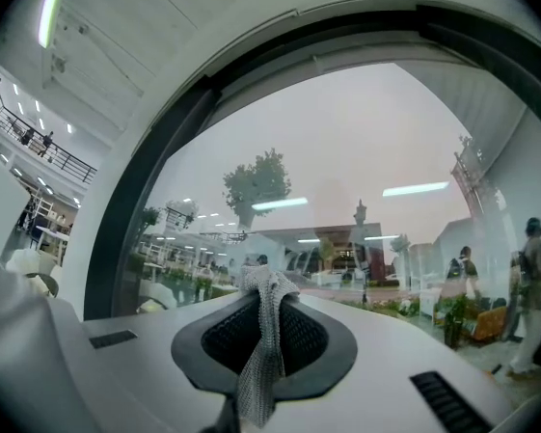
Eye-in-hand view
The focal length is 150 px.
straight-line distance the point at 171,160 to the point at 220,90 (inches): 33.6
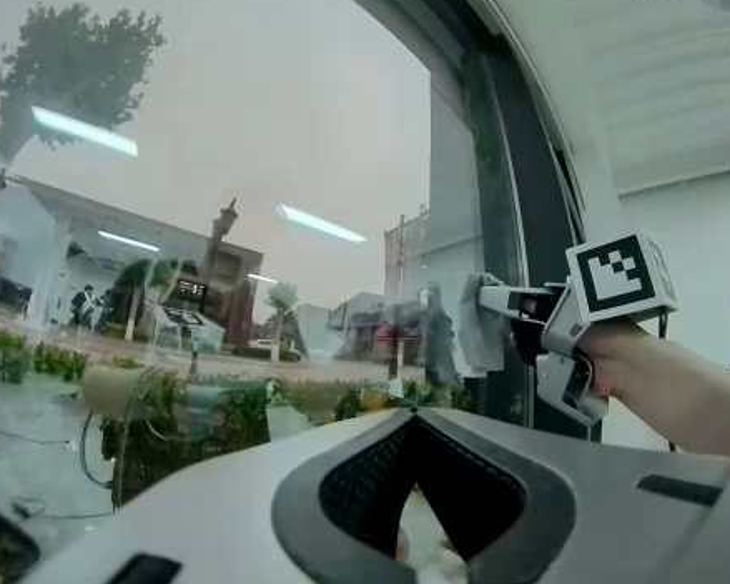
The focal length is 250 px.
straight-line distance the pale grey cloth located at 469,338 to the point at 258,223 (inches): 14.0
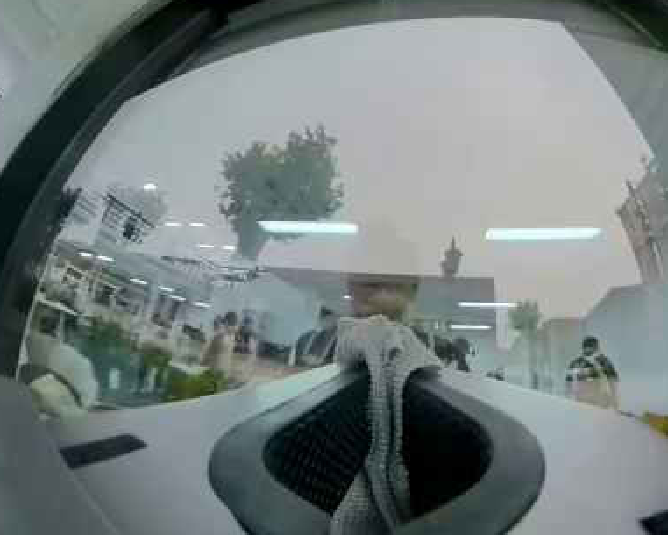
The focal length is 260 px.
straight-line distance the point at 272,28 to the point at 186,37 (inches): 14.6
